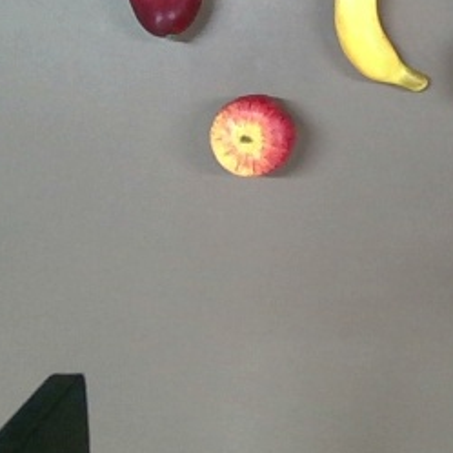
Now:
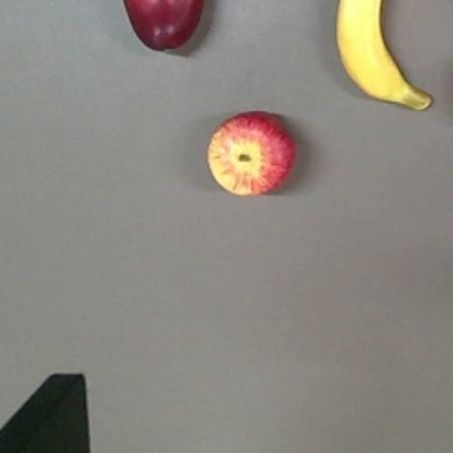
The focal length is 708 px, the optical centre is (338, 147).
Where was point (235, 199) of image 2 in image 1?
[237, 180]
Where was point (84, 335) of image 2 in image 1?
[92, 317]
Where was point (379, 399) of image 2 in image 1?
[382, 376]
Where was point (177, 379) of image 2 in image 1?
[183, 359]
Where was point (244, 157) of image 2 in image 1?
[245, 138]
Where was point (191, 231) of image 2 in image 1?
[196, 214]
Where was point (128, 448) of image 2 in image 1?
[136, 428]
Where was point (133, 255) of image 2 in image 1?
[139, 238]
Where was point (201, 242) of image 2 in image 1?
[205, 225]
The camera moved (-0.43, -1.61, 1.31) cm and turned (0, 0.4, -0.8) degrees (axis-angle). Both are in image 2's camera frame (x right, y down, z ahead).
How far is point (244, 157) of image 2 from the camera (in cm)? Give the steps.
In image 1: (245, 138)
Lens distortion: small
Corrected for the turn = (245, 138) rotated by (0, -0.4, 0.8) degrees = (240, 137)
Shift in y = 137 - 157 = -20 px
Pixels from centre = 137 - 147 = -10 px
Depth = (focal length · move down - pixels from centre · move ahead) / shift = (708 · (-1.61) - (-10) · 1.31) / (-20) = (-1139.88 - (-13.1)) / (-20) = -1126.78 / (-20) = 56.3 cm
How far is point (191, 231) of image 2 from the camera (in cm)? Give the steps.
In image 1: (196, 214)
Lens distortion: small
Corrected for the turn = (196, 214) rotated by (0, -0.4, 0.8) degrees = (190, 212)
Shift in y = 212 - 231 = -19 px
Pixels from centre = 212 - 147 = 65 px
Depth = (focal length · move down - pixels from centre · move ahead) / shift = (708 · (-1.61) - 65 · 1.31) / (-19) = (-1139.88 - 85.15) / (-19) = -1225.03 / (-19) = 64.5 cm
